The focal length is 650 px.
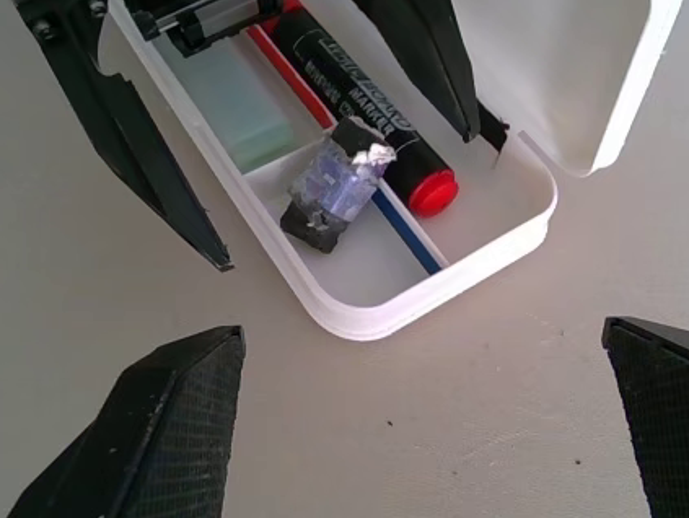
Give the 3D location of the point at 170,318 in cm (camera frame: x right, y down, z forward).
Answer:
(-5.4, 1.9, 20.1)

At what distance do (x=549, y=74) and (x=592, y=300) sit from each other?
0.073 meters

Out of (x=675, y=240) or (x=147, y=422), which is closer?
(x=147, y=422)

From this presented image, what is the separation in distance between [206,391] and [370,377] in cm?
11.1

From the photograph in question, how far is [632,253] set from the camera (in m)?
0.211

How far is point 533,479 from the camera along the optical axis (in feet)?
0.575

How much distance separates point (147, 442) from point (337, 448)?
12.0cm

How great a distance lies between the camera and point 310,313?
199 millimetres

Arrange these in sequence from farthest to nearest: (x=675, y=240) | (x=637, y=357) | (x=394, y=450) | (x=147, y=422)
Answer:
(x=675, y=240)
(x=394, y=450)
(x=637, y=357)
(x=147, y=422)

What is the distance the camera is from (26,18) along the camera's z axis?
158mm

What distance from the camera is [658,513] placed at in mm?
82

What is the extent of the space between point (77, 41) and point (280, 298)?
0.092 metres

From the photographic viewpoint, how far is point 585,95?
0.574 feet

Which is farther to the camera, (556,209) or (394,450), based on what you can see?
(556,209)

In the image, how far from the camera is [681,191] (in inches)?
8.80

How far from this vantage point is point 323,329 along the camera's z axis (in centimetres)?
20.0

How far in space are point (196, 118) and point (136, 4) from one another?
0.044 metres

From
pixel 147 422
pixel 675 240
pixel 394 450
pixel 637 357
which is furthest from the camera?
pixel 675 240

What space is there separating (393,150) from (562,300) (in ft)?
0.239

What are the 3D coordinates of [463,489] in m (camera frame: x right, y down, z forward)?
(0.034, 0.064, 0.174)

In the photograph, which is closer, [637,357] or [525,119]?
[637,357]

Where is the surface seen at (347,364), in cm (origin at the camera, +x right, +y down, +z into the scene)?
(0.1, 3.2, 19.4)

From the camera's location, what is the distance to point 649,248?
212 mm
